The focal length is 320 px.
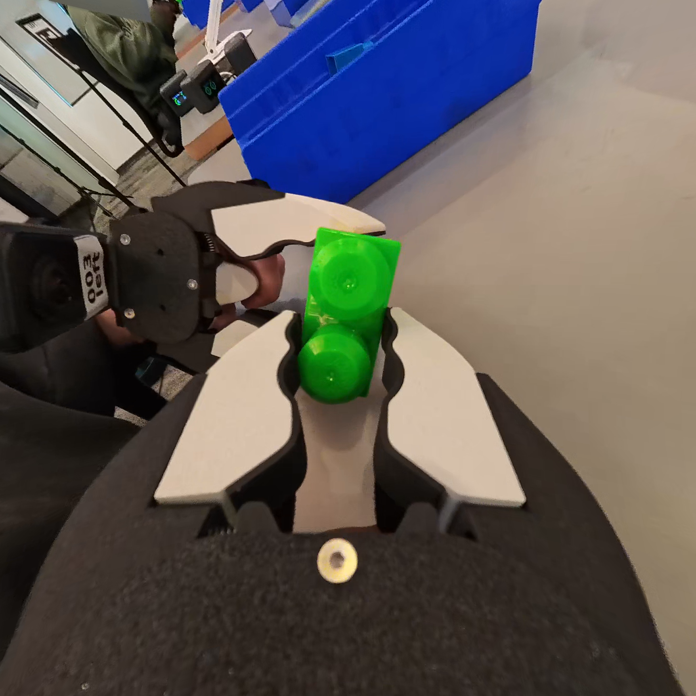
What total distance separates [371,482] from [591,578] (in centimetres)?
14.4

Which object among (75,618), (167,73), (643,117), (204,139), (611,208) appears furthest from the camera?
(167,73)

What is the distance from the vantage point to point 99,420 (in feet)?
1.06

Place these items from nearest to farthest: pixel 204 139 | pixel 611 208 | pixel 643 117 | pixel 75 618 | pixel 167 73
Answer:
pixel 75 618 < pixel 611 208 < pixel 643 117 < pixel 204 139 < pixel 167 73

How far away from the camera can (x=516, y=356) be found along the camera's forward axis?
18.7 centimetres

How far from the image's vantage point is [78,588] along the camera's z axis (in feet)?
0.16

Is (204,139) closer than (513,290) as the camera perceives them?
No

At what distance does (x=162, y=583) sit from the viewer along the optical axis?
0.154 ft

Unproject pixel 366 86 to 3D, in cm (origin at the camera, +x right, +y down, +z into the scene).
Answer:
(1.5, -21.2, 25.3)

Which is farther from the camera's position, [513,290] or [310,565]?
[513,290]

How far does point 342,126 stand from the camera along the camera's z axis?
0.27 metres

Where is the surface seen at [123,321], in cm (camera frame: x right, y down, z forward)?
(-13.0, -1.6, 18.2)

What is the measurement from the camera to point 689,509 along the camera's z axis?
5.17 inches

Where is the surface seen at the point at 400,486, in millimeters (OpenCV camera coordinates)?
(12, 31, 72)

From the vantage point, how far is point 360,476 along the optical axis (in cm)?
19.3

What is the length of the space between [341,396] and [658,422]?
147 millimetres

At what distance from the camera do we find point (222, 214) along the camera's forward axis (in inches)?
6.52

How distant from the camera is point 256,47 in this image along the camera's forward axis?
763mm

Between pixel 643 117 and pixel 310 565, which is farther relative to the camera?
pixel 643 117

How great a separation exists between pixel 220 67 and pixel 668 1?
93.6 centimetres

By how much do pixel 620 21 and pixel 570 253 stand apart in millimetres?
266

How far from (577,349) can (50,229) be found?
10.02 inches

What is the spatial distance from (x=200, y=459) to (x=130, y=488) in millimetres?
13
